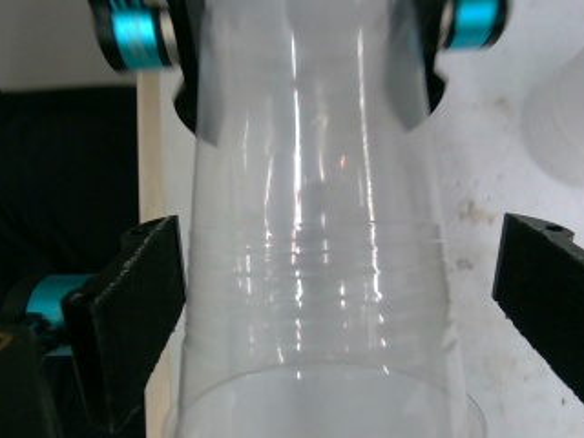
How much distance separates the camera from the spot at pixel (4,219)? 33.4 cm
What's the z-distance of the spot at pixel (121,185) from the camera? 36.4 cm
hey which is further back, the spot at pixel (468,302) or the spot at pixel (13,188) the spot at pixel (13,188)
